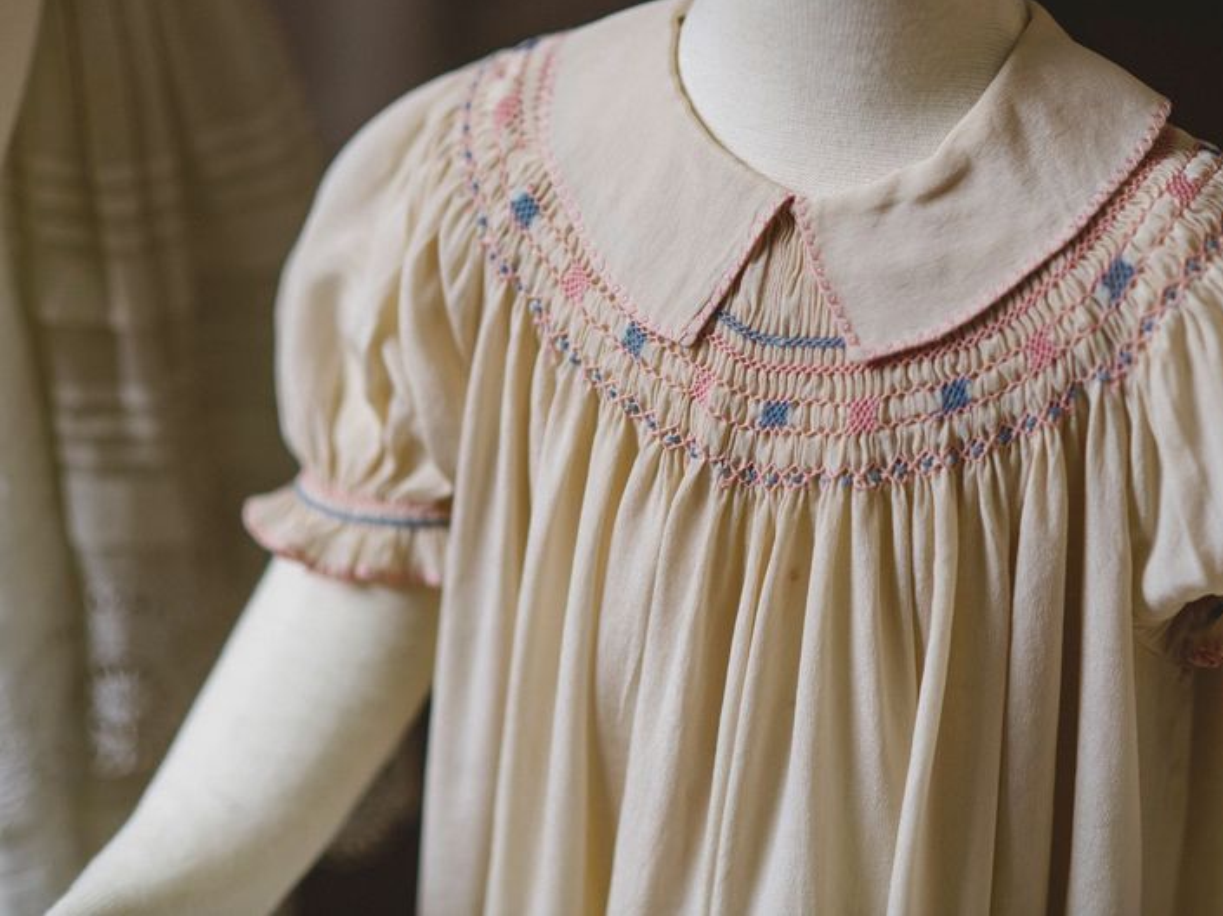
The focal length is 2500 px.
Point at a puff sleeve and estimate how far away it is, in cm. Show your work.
Position in the image: (375, 353)
Edge pixels: (347, 578), (413, 89)
Apparent size = sqrt((413 - 347)^2 + (578 - 89)^2) = 493 px
Physical size: about 12.6 cm
Distance = focal length * physical size / apparent size = 2500 * 12.6 / 493 = 63.9 cm
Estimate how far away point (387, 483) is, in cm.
64.1
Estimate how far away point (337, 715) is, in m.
0.640
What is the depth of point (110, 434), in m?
0.726
